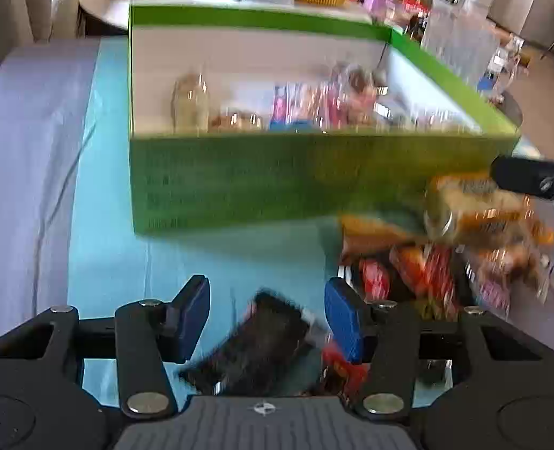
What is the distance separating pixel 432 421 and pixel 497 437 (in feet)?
0.04

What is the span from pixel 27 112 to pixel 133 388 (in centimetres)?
29.2

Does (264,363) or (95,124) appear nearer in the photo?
(264,363)

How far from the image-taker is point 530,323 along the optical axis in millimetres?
222

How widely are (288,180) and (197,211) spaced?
52 mm

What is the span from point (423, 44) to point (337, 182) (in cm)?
26.7

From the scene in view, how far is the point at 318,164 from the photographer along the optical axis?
21.5cm

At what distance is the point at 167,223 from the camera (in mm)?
215

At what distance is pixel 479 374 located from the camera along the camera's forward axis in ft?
0.22

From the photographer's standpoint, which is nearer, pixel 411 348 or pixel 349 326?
pixel 411 348

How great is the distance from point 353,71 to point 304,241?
0.21m

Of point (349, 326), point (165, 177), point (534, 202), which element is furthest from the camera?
point (534, 202)

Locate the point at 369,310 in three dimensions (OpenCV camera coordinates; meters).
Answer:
(0.025, 0.023, 0.105)

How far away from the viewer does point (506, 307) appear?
0.692 feet

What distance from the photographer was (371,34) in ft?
1.26

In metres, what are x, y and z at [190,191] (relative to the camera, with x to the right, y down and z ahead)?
(-0.044, -0.017, 0.202)

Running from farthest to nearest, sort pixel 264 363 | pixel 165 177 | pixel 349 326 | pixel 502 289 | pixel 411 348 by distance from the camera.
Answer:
pixel 502 289 > pixel 165 177 > pixel 264 363 > pixel 349 326 > pixel 411 348

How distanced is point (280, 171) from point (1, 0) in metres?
0.42

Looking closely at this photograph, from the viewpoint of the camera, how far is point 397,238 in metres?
0.22

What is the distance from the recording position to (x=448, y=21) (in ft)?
1.23

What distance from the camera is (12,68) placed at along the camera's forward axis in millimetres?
309

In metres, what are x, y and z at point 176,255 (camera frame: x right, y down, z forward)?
(-0.054, 0.016, 0.210)
